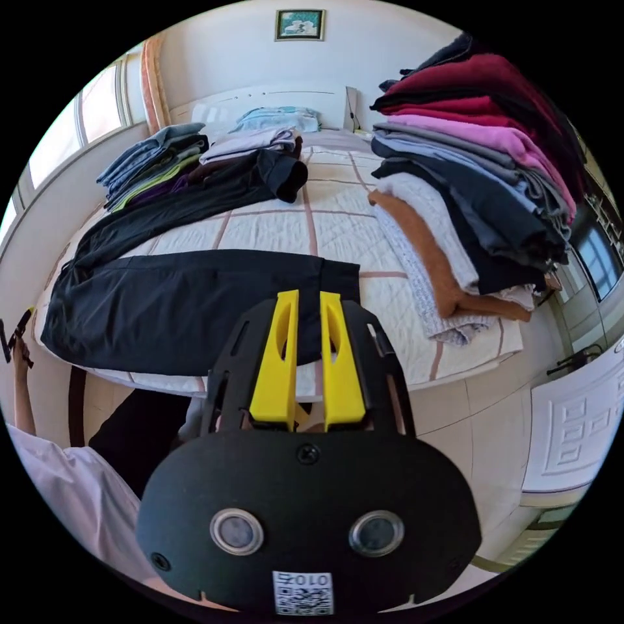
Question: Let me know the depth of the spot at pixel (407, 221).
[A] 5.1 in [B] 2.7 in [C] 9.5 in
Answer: C

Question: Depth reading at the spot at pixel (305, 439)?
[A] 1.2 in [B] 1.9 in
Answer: B

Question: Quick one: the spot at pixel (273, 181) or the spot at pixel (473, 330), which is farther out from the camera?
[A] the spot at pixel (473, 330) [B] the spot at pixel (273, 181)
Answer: B

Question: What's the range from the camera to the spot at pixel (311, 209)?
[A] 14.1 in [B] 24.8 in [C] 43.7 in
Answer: A

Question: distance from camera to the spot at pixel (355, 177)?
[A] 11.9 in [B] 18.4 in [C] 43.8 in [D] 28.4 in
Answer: B

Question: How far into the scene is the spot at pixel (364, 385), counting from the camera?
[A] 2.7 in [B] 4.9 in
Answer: A

